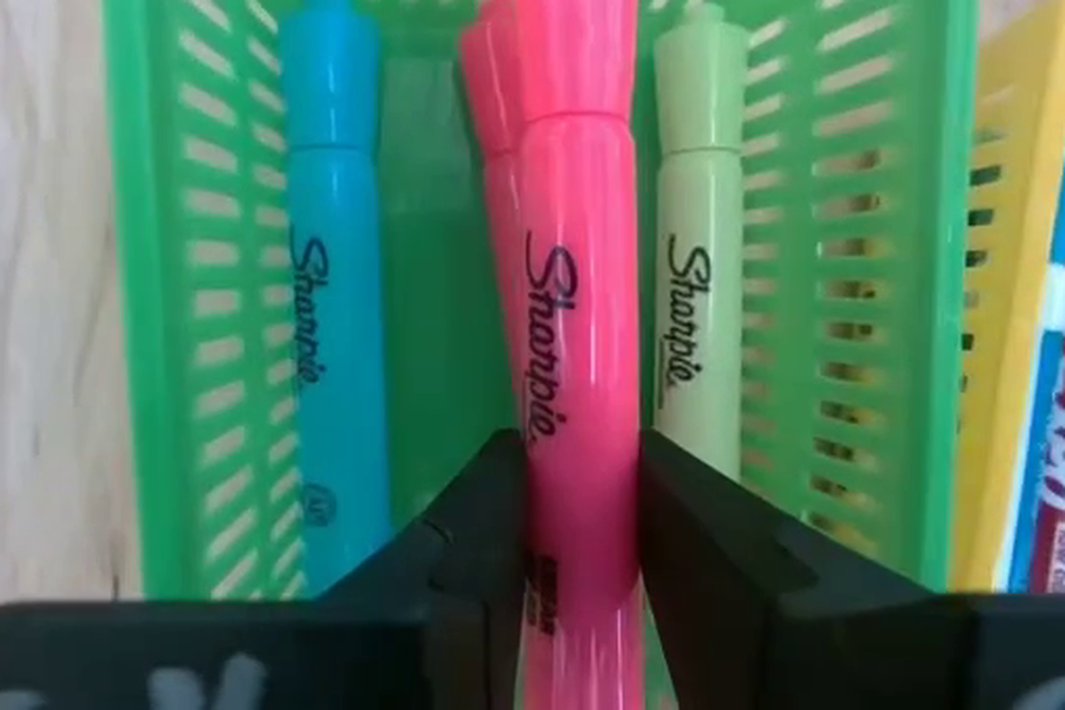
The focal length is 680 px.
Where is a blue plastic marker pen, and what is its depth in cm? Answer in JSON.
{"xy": [328, 34], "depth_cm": 11.9}
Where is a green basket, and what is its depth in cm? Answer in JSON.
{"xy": [857, 134], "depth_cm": 11.2}
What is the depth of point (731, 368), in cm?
13.5
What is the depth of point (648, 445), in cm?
9.8
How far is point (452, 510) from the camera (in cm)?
7.7
